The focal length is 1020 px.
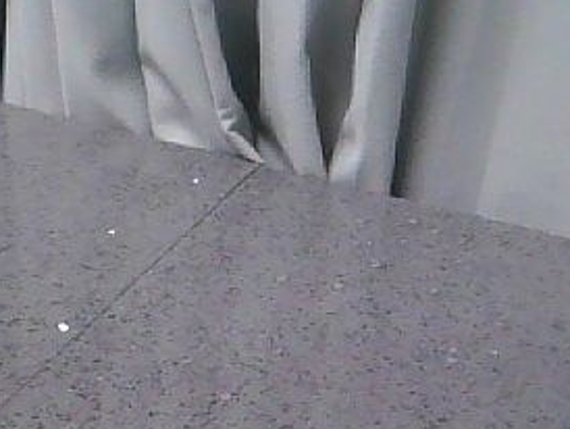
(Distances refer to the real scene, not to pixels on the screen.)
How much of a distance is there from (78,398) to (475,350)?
187 millimetres

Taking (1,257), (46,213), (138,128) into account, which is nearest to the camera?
(1,257)

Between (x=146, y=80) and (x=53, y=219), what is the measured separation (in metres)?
0.155

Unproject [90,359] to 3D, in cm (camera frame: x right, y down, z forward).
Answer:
(-8.6, 6.4, 44.5)

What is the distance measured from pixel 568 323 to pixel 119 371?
0.226 metres

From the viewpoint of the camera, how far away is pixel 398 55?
23.34 inches

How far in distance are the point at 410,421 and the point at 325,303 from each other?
9.5 cm

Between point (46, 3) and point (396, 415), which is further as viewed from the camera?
point (46, 3)

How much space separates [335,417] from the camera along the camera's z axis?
0.425 metres

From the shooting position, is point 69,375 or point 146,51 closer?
point 69,375

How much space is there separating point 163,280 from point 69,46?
0.224m

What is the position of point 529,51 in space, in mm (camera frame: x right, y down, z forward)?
(142, -95, 604)

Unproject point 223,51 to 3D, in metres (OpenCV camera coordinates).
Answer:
(-0.038, -0.101, 0.626)

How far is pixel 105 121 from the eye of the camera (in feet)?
2.251

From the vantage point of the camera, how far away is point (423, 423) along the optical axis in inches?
16.88

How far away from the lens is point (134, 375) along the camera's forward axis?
0.437 metres

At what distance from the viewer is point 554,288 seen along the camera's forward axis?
1.795ft

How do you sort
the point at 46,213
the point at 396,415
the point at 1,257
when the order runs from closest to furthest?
the point at 396,415 → the point at 1,257 → the point at 46,213

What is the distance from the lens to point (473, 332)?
49.8 cm

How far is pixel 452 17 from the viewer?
1.999 feet

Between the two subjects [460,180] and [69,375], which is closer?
[69,375]

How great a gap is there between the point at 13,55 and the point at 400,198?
28.6 cm

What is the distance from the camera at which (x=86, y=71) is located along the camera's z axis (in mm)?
671
